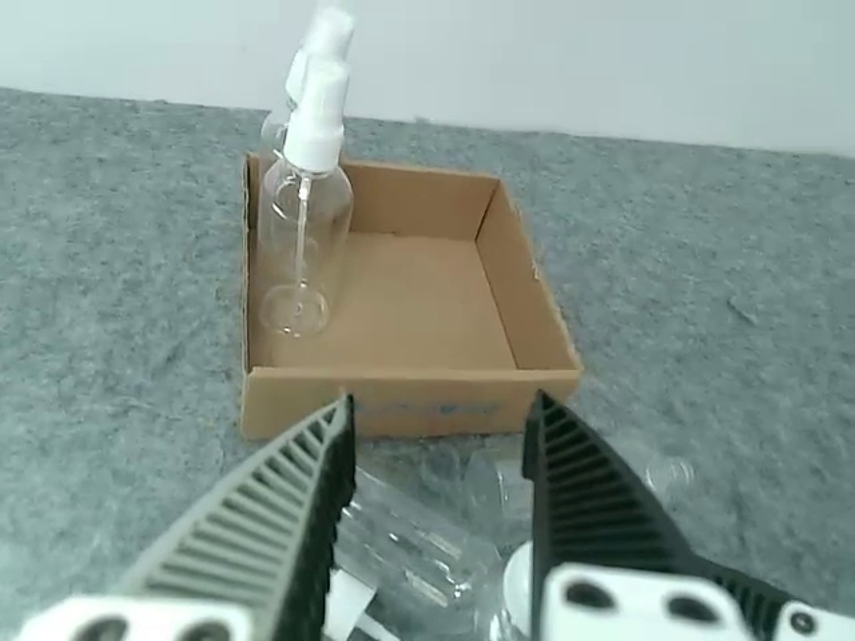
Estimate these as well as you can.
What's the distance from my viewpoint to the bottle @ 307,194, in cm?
34.1
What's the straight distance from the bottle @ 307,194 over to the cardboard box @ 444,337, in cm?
14.7
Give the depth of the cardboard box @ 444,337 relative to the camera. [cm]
43.3
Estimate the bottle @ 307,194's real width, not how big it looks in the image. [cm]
5.2
